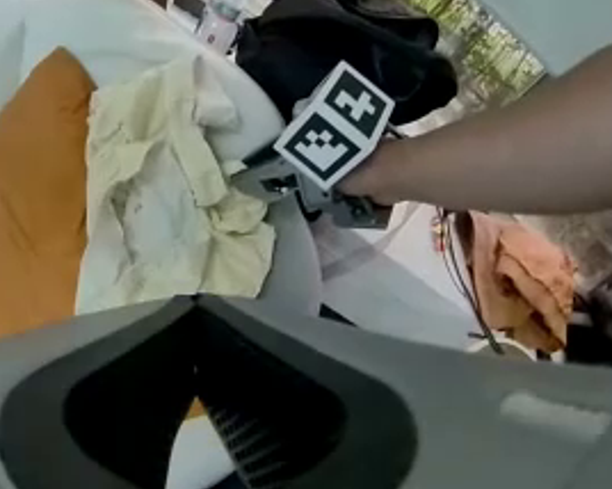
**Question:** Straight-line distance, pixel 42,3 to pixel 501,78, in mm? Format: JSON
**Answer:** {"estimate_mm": 1024}

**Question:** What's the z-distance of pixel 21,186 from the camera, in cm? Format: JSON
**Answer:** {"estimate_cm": 34.3}

